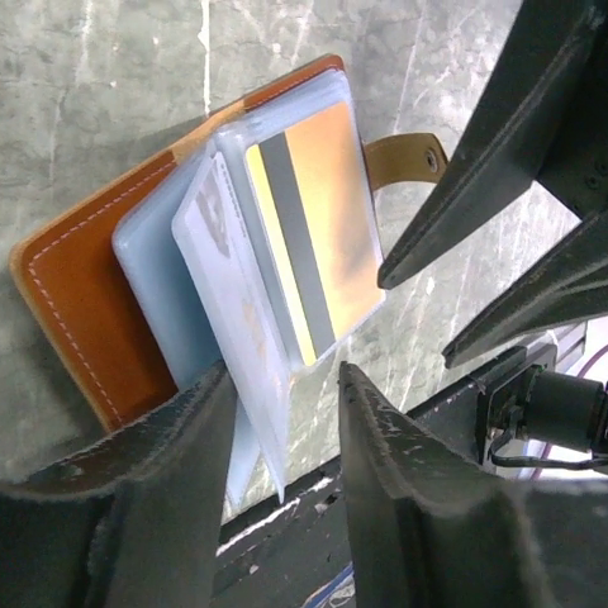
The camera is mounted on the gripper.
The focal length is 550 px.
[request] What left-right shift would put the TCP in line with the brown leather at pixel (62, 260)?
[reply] Left: 1.8 inches.
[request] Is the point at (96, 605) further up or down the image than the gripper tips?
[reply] Down.
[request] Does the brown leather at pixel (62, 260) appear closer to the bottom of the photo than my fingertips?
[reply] No.
